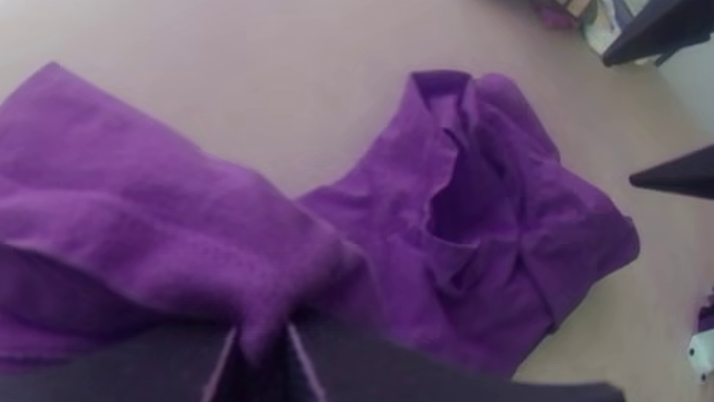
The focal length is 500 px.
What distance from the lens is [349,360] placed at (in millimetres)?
68

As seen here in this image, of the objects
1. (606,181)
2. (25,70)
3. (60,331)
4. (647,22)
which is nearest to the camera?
(60,331)

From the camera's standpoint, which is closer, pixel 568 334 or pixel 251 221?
pixel 251 221

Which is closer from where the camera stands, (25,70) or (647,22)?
(647,22)

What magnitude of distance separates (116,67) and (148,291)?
0.283 metres

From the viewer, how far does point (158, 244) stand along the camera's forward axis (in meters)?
0.090

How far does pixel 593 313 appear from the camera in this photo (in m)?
0.395

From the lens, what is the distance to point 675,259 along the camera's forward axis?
46.9 centimetres

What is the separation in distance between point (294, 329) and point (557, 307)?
0.306 metres

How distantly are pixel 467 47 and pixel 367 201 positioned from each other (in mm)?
213

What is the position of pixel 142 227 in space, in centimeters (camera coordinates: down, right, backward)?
(0.5, -4.1, -9.0)

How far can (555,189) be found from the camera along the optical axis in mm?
336

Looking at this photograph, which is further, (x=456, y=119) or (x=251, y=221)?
(x=456, y=119)

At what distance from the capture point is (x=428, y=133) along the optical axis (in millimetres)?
325

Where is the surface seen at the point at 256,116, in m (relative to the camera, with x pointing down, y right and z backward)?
(-0.059, -0.069, -0.340)

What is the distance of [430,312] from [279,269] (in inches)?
8.70

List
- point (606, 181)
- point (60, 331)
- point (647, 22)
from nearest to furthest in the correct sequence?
point (60, 331) → point (647, 22) → point (606, 181)

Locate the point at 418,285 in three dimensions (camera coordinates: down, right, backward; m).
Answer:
(0.051, 0.038, -0.304)

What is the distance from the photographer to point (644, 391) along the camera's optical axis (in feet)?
1.289

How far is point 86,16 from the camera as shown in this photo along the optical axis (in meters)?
0.317

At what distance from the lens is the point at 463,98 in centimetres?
33.6

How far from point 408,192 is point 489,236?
0.066 meters

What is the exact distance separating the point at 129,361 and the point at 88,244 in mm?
33
